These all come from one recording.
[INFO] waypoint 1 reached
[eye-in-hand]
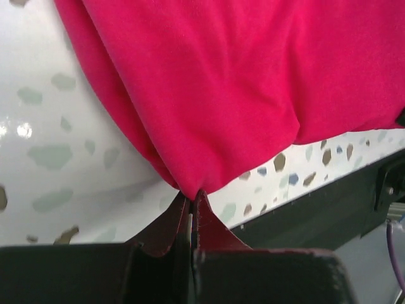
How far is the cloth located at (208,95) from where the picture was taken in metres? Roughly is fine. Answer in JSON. {"result_m": 0.15}
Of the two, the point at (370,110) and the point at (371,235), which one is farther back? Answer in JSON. {"result": "point at (371,235)"}
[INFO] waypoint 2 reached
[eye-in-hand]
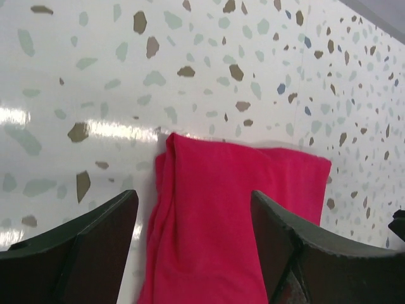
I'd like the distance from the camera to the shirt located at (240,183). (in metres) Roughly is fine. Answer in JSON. {"result_m": 0.25}
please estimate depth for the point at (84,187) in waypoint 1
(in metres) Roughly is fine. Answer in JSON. {"result_m": 0.14}
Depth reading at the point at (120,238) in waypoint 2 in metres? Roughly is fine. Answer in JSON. {"result_m": 0.12}
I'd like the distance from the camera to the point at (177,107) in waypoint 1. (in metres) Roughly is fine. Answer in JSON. {"result_m": 0.14}
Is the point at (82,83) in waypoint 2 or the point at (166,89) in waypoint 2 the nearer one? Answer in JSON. {"result": "point at (82,83) in waypoint 2"}
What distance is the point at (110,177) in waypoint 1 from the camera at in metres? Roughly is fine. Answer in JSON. {"result_m": 0.15}
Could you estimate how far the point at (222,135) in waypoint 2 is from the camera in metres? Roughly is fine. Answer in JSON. {"result_m": 0.27}
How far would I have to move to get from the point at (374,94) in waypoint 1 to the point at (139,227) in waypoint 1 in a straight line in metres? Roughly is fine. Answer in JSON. {"result_m": 0.19}
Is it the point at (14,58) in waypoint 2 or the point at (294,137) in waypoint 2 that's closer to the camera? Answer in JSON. {"result": "point at (14,58) in waypoint 2"}
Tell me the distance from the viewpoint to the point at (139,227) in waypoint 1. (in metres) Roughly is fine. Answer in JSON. {"result_m": 0.17}
